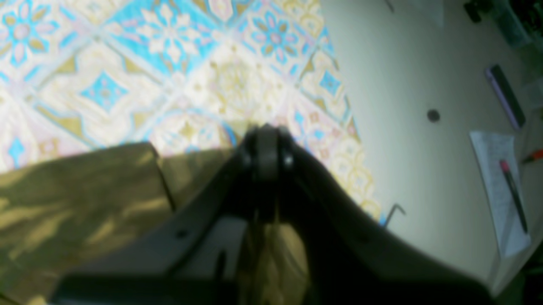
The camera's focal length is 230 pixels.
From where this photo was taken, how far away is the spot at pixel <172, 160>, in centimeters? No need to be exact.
20cm.
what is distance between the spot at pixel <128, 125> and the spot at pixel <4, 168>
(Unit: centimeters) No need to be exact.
8cm.
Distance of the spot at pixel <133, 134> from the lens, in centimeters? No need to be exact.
20cm.
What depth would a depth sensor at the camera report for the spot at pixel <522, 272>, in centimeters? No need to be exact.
39cm.
